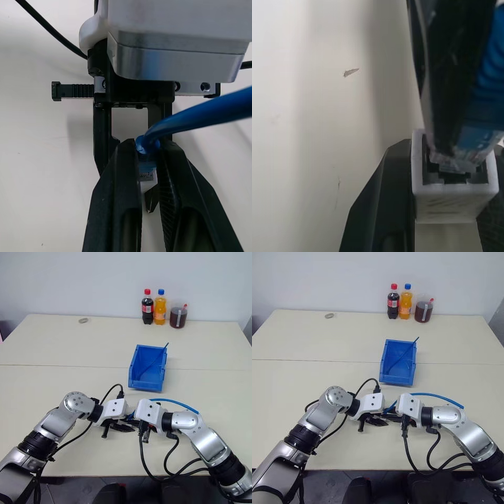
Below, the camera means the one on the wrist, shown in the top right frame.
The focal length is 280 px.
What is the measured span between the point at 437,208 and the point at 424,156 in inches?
0.58

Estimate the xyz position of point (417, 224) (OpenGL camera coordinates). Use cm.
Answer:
(1.3, -3.2, -9.1)

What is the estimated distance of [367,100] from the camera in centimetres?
12.1

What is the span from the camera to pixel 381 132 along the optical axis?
0.375 ft

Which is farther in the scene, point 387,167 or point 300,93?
point 300,93

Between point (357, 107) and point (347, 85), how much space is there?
0.012 metres

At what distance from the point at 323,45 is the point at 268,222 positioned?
81 mm

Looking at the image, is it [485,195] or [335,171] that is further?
[335,171]

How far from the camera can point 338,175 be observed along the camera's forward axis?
0.110 meters

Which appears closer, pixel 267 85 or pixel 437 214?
pixel 437 214

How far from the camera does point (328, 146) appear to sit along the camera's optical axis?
0.379ft

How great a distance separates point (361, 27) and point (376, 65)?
2.4 cm

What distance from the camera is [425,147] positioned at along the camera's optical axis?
0.238 feet

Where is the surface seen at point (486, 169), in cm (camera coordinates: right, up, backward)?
(2.6, -1.1, -6.5)

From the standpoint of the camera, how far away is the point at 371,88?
12.3cm

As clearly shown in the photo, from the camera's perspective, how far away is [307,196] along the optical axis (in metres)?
0.109

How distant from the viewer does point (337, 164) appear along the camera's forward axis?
11.2 cm

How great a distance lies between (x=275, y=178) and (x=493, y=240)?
0.083 meters

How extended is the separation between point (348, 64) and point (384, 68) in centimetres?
1.7

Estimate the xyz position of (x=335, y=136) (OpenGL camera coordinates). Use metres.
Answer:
(-0.017, -0.004, -0.117)

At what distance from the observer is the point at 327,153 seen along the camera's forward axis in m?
0.114
